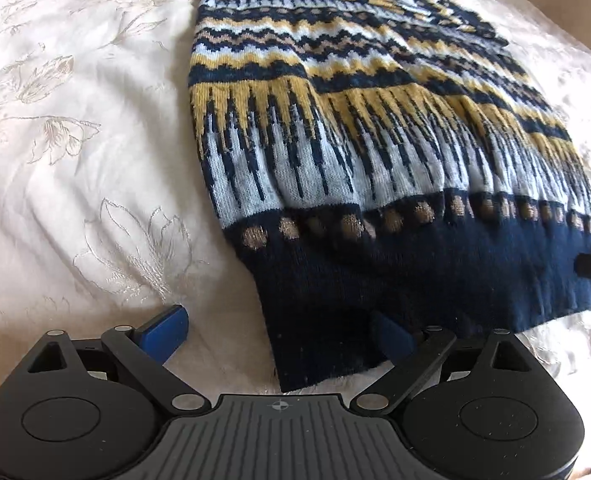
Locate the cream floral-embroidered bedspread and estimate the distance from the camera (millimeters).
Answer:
(53, 148), 127 millimetres
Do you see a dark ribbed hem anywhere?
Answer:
yes
